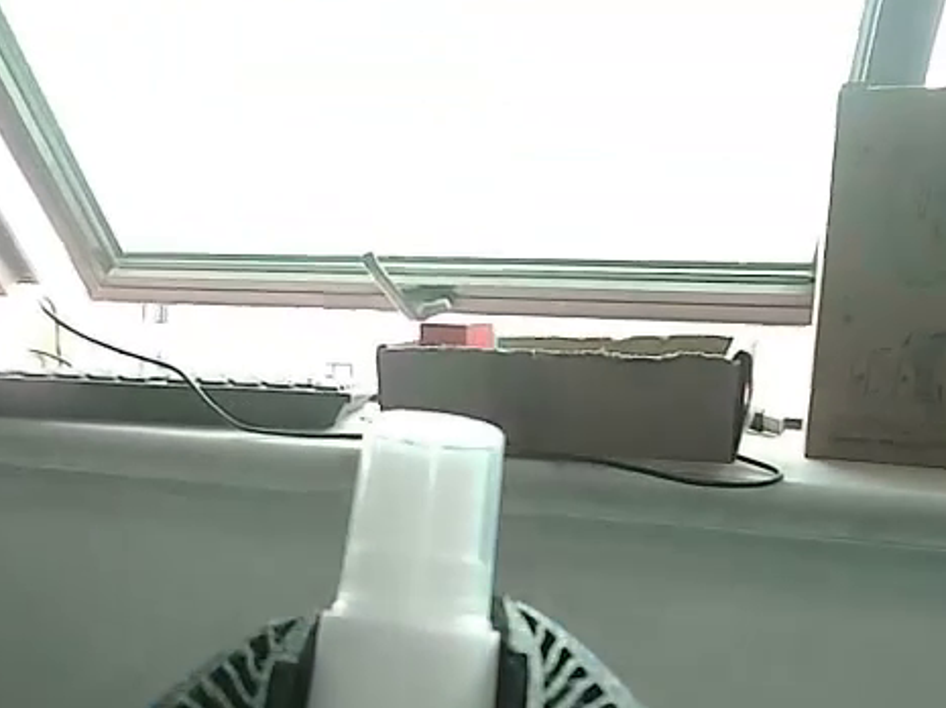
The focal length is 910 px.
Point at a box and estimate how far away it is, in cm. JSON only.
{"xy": [936, 320], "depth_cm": 44.9}
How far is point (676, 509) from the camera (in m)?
0.44
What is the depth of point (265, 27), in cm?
83.6
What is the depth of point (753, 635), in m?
0.47
